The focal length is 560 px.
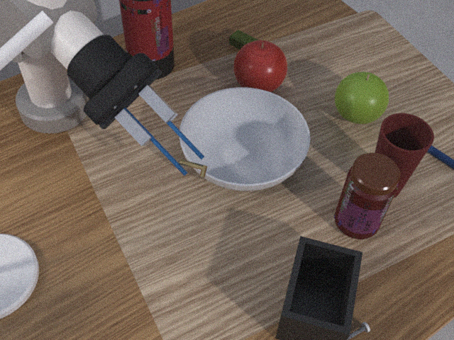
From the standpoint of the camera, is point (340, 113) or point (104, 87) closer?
point (104, 87)

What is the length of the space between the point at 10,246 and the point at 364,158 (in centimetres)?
44.8

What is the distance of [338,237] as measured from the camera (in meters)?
0.73

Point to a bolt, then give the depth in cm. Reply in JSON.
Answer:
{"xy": [363, 328], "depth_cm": 64.7}

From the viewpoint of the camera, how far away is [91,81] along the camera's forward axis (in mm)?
640

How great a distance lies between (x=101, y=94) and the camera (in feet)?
2.12

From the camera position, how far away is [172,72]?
913mm

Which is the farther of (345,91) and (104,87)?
(345,91)

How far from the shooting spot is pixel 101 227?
728mm

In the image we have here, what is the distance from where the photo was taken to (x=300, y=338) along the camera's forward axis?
2.044 ft

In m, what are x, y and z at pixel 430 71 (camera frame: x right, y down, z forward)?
(0.342, -0.166, 0.933)

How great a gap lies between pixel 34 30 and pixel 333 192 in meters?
0.46

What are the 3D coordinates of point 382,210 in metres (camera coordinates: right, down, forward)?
(0.189, 0.049, 0.674)

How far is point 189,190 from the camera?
76.8cm

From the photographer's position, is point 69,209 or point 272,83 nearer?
point 69,209

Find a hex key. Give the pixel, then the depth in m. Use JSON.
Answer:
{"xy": [196, 166], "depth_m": 0.669}

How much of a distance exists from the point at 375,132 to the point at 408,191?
0.11 meters

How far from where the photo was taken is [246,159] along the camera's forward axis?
80.1 centimetres

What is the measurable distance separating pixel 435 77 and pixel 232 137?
1.209 ft
